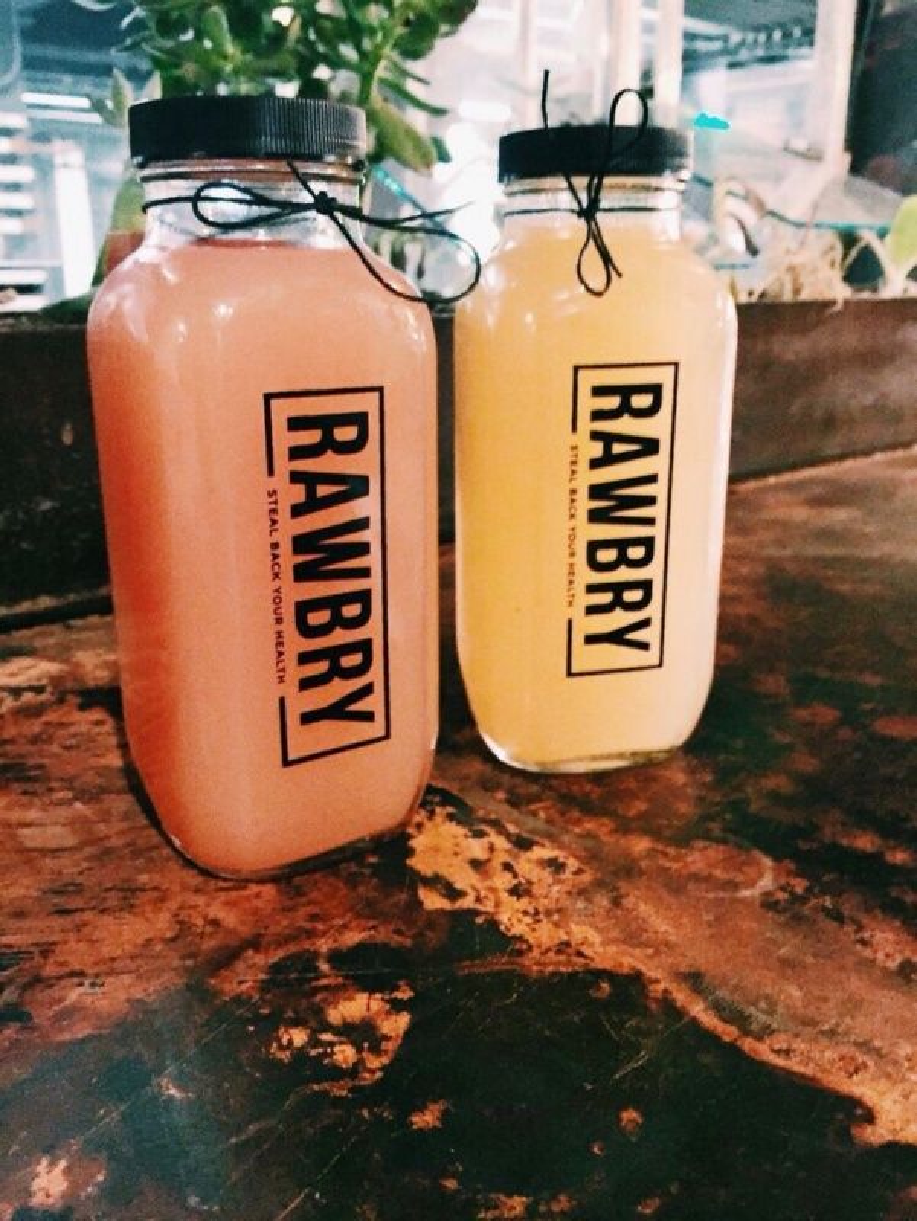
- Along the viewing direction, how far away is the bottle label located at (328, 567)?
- Roughly 40.8 cm
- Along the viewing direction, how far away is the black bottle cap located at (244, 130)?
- Roughly 37.6 cm
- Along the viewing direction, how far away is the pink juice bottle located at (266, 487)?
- Roughly 39.4 cm
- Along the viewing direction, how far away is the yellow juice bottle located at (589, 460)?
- Roughly 44.6 cm
